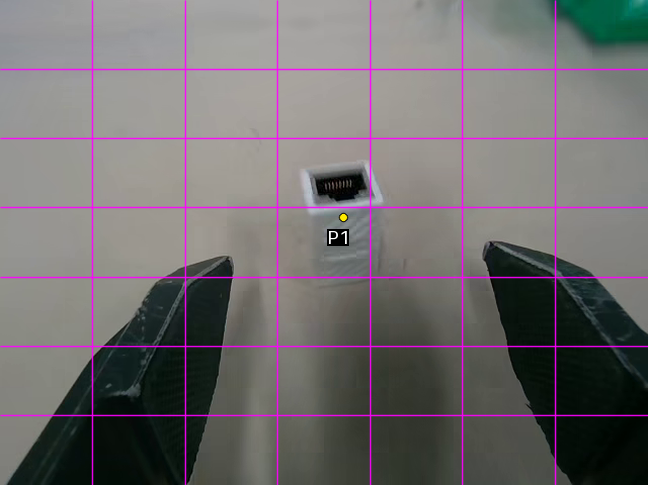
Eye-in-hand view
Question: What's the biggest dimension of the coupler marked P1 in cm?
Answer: around 3.4 centimetres

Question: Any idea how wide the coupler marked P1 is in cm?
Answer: roughly 1.7 centimetres

